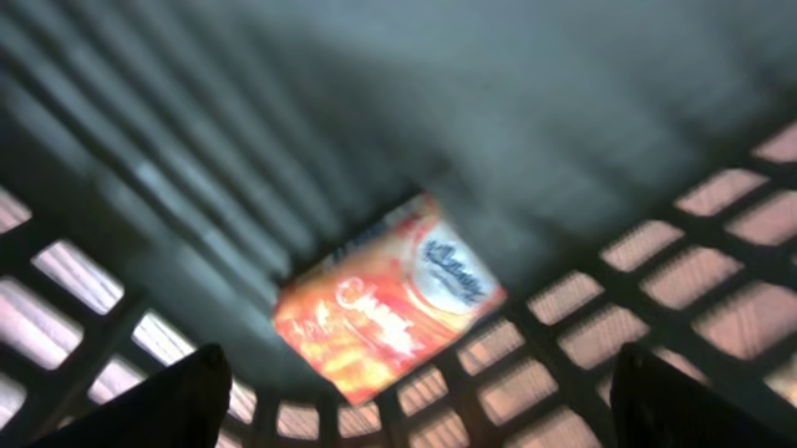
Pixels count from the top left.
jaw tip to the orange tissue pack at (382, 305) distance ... 5.3 cm.
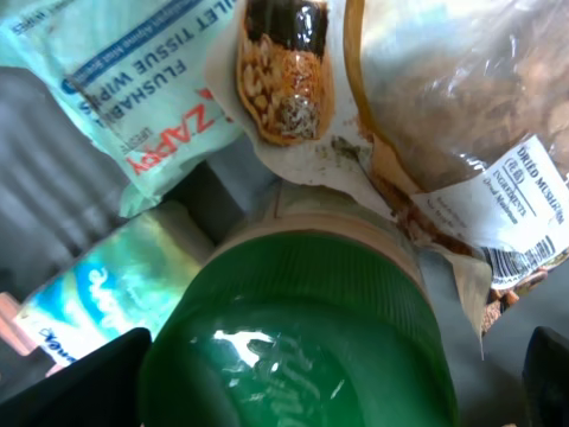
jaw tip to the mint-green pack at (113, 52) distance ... 9.9 cm.
